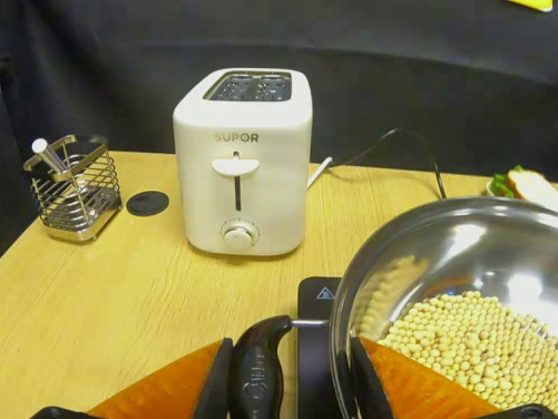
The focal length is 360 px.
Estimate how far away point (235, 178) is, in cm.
29.5
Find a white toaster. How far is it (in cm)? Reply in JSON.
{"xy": [243, 113], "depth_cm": 27.9}
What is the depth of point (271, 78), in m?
0.39
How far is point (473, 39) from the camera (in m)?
0.52
